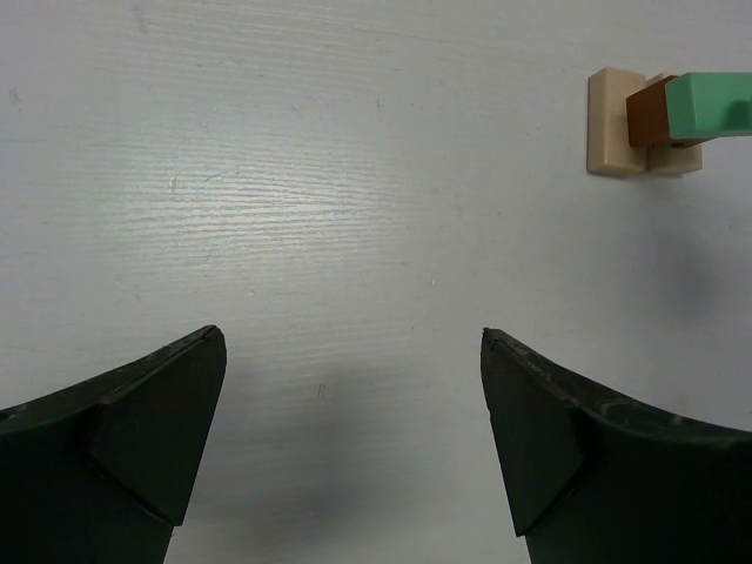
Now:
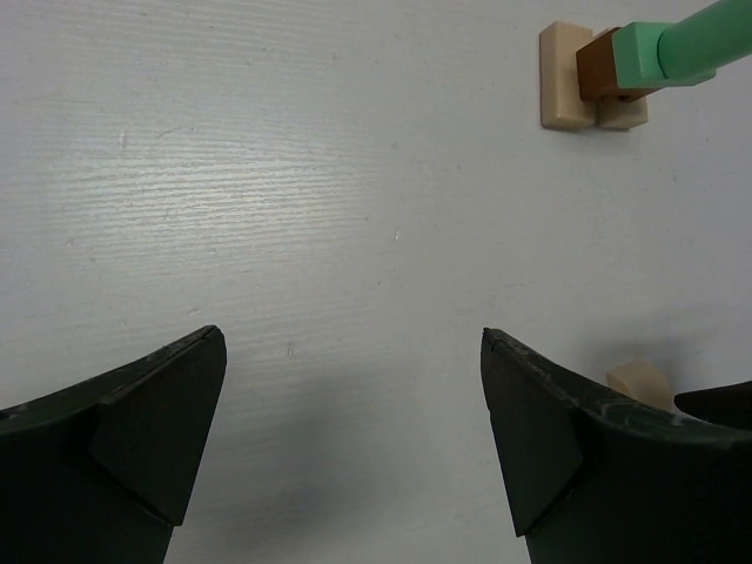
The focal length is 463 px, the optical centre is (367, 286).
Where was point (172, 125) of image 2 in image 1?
[219, 169]
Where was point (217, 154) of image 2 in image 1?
[260, 198]
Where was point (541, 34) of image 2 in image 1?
[590, 79]
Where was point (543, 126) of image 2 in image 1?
[589, 172]
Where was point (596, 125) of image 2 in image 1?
[646, 171]
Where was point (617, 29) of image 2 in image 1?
[671, 79]
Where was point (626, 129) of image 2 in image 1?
[679, 175]
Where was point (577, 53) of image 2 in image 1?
[628, 99]
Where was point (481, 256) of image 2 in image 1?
[518, 304]
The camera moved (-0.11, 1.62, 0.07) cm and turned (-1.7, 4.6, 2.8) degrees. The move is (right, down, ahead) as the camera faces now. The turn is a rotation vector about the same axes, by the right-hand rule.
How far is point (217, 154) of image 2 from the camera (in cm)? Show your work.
In image 1: (260, 198)
Lens distortion: small
Without the rotation = (260, 198) rotated by (1.7, -4.6, -2.8) degrees = (215, 188)
Disparity in y = 188 - 154 = 34 px
Pixels from centre = 188 - 286 = -98 px
Depth = (focal length × move down - pixels from centre × move ahead) / disparity = (463 × 1.62 - (-98) × 0.07) / 34 = (750.06 - (-6.86)) / 34 = 756.92 / 34 = 22.3 cm
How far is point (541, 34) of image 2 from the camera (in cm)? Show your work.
In image 1: (590, 79)
Lens distortion: small
Without the rotation = (590, 79) rotated by (1.7, -4.6, -2.8) degrees = (538, 60)
Disparity in y = 60 - 34 = 26 px
Pixels from centre = 60 - 286 = -226 px
Depth = (focal length × move down - pixels from centre × move ahead) / disparity = (463 × 1.62 - (-226) × 0.07) / 26 = (750.06 - (-15.82)) / 26 = 765.88 / 26 = 29.5 cm
